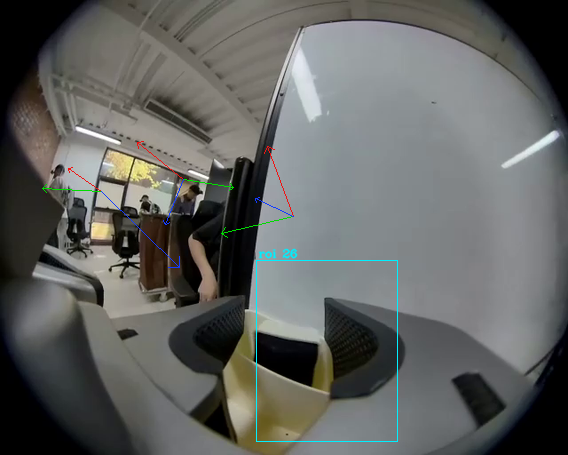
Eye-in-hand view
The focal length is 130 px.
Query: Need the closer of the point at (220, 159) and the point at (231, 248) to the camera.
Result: point at (231, 248)
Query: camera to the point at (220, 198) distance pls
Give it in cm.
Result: 132.6
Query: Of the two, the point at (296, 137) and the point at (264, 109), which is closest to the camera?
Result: point at (296, 137)
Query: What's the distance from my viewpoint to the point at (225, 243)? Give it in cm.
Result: 14.3
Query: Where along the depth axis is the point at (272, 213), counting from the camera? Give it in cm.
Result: 13.8
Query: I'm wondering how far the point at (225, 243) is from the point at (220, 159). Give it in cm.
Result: 443.1
